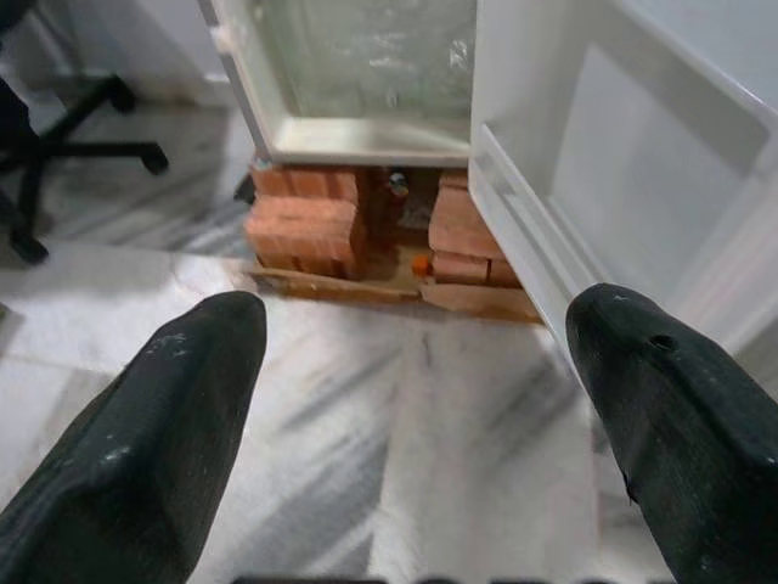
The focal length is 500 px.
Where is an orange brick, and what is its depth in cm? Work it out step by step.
Location: (452, 268)
Opposite edges: (432, 267), (487, 269)
Span in the image = √((487 − 432)² + (269 − 267)²) = 55 px
Physical span ≈ 9.2 cm
Distance = focal length × physical span / span in the image = 500 × 9.2 / 55 = 83.6 cm
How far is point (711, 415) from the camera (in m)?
0.060
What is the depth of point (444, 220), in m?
0.798
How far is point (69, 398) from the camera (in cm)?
89.4
